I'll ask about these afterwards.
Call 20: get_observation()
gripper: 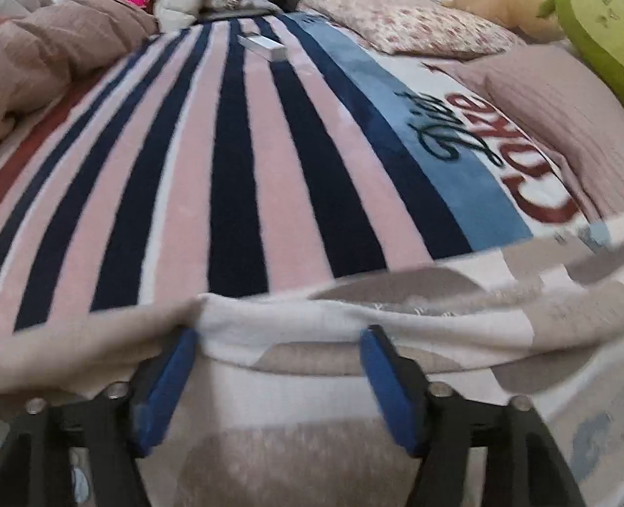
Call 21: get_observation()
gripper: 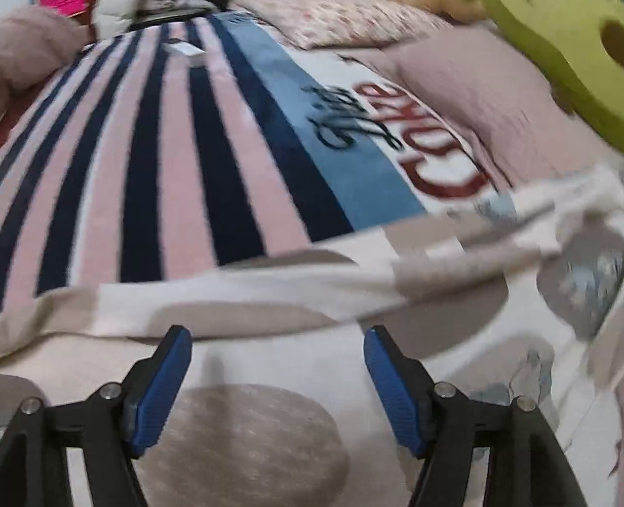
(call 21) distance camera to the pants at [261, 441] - 0.121m
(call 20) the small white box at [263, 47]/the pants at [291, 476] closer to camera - the pants
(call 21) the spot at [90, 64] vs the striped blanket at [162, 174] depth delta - 0.184m
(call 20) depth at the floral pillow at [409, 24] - 0.397m
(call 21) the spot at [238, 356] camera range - 0.145m
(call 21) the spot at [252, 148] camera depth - 0.251m
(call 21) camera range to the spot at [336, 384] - 0.143m
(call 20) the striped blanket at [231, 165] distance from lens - 0.216m
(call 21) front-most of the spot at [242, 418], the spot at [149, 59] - the spot at [242, 418]
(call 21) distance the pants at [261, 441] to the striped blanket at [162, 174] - 0.210m
